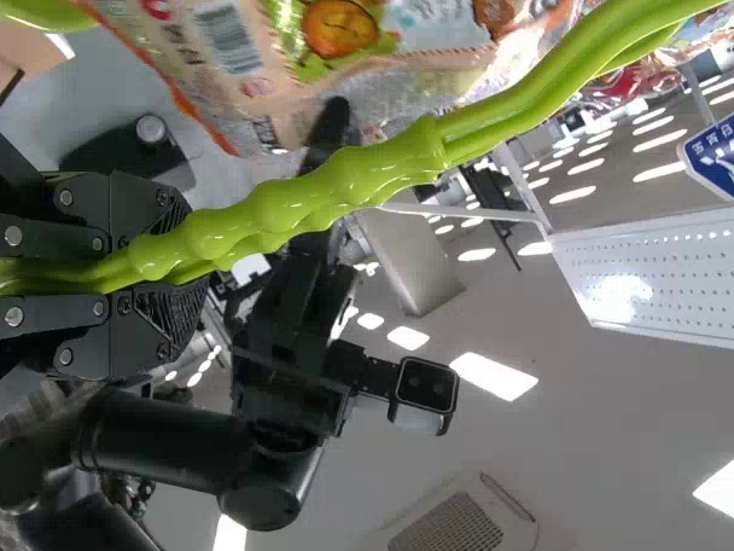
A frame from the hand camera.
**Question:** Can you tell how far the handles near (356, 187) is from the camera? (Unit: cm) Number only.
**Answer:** 12.2

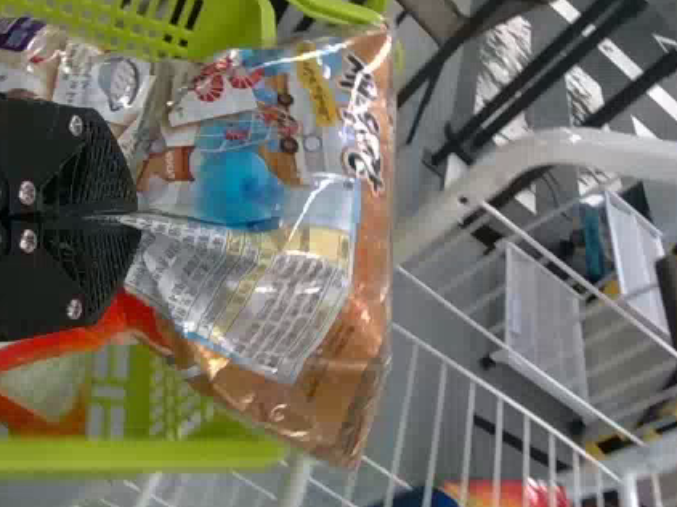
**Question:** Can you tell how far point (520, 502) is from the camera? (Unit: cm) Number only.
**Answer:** 40.7

